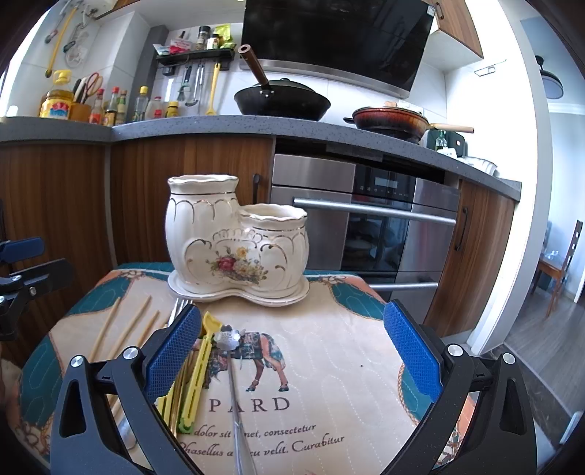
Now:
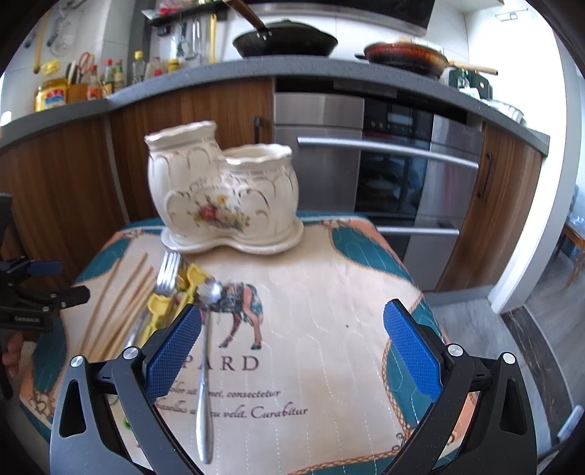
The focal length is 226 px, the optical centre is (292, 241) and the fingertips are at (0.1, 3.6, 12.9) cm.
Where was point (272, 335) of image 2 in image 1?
[297, 377]
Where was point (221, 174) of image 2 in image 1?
[243, 228]
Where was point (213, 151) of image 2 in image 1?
[234, 205]
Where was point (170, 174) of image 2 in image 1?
[194, 221]
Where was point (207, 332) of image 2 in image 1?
[231, 376]
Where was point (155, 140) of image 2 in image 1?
[181, 183]
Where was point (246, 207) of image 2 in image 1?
[266, 261]
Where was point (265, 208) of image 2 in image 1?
[284, 263]
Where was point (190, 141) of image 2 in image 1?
[216, 191]
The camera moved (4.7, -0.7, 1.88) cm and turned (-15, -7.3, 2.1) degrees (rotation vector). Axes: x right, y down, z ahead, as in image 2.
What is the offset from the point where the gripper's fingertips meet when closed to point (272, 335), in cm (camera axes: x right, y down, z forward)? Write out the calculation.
Match in image 1: (297, 377)
Lens distortion: noticeable, but triangulation still works here
With the camera's turn undone = (297, 377) rotated by (15, 7.3, -2.1) degrees = (328, 306)
Shift in x = 328 − 272 = 56 px
Pixels from centre = 328 − 292 = 36 px
Depth = (focal length × move right − pixels from centre × move ahead) / shift = (226 × 4.7 − 36 × 1.88) / 56 = (1062.2 − 67.68) / 56 = 994.52 / 56 = 17.8 cm
Right of the camera ≈ -1.7 cm
Down from the camera ≈ 7.9 cm
Offset = (right, down, depth) − fingertips = (-1.7, 7.9, 17.8) − (0.1, 3.6, 12.9) = (-1.8, 4.3, 4.9) cm
Is that point where the fingertips would close? no
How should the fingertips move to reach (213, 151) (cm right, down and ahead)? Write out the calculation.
Match in image 1: (234, 205)
Lens distortion: too large to triangulate
Estimated depth ≈ 21.3 cm
Right of the camera ≈ -8.3 cm
Down from the camera ≈ -9.4 cm
Offset = (right, down, depth) − fingertips = (-8.3, -9.4, 21.3) − (0.1, 3.6, 12.9) = (-8.4, -13.0, 8.4) cm
Is that point where the fingertips would close? no
